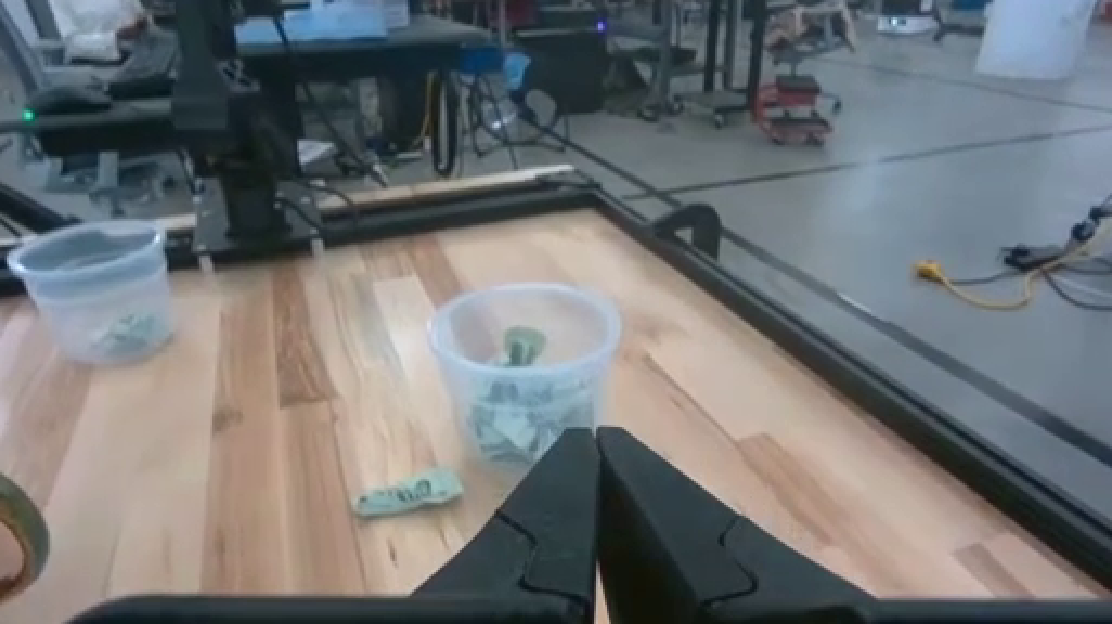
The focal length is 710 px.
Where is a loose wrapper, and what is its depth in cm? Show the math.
Position in the image: (406, 495)
Opposite edges: (358, 513), (459, 479)
Size in the image = sqrt((459 - 358)^2 + (513 - 479)^2) = 107 px
Actual size ≈ 5.8 cm
Depth = focal length * actual size / size in the image = 710 * 5.8 / 107 = 38.5 cm
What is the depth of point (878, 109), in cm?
452.1
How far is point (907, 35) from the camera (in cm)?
549.3
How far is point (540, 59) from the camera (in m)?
4.38
